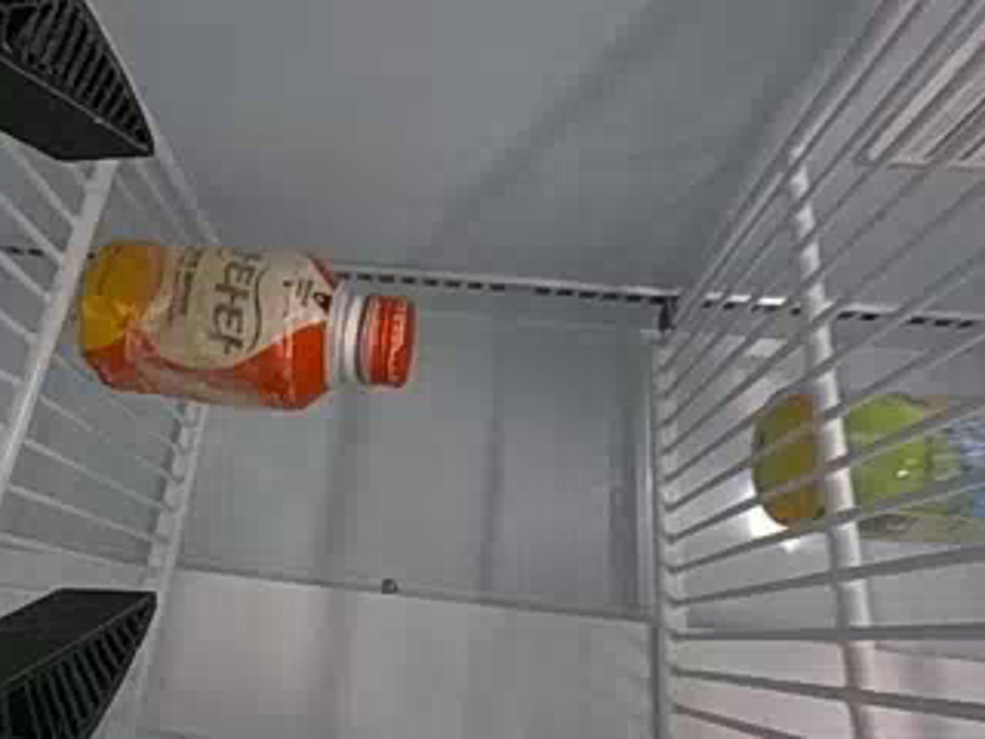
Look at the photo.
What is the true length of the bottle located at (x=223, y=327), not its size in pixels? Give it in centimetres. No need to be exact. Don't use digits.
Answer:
thirteen centimetres
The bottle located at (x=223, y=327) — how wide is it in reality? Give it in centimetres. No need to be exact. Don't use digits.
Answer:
six centimetres
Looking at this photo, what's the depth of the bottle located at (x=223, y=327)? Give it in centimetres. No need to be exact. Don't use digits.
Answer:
twenty-five centimetres
